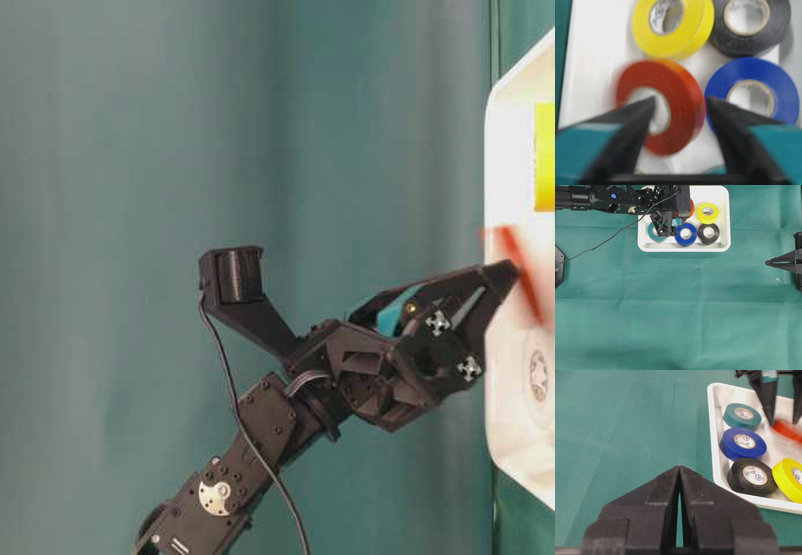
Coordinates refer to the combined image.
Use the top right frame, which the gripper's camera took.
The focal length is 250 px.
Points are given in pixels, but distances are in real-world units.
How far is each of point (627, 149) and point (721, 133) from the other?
43 millimetres

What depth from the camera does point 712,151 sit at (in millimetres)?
218

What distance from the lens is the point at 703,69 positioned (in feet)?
0.75

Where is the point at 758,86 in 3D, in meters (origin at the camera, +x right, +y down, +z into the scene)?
(0.065, -0.002, 0.201)

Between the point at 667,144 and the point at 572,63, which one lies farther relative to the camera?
the point at 572,63

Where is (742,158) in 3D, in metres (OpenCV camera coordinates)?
(0.024, 0.025, 0.092)

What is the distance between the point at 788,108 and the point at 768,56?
5.2cm

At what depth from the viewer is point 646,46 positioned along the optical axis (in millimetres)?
210

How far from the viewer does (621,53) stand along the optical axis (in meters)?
0.25

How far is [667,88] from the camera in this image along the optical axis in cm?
13.4

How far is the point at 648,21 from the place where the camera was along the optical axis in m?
0.21

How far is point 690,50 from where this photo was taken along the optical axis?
0.20 meters

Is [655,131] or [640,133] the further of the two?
[655,131]

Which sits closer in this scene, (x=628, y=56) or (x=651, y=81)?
(x=651, y=81)

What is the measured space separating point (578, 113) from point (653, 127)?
0.11m

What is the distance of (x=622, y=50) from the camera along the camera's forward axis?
0.813 ft

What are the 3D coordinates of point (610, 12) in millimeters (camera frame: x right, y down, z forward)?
(-70, -79, 255)

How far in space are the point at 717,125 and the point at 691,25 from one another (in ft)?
0.31

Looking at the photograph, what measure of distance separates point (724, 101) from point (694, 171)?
0.10 meters

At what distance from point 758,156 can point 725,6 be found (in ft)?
0.53

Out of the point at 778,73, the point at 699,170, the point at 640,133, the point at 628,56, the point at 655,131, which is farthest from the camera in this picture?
the point at 628,56

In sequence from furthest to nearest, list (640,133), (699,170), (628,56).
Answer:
(628,56), (699,170), (640,133)

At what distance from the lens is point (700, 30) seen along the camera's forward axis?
0.635 ft
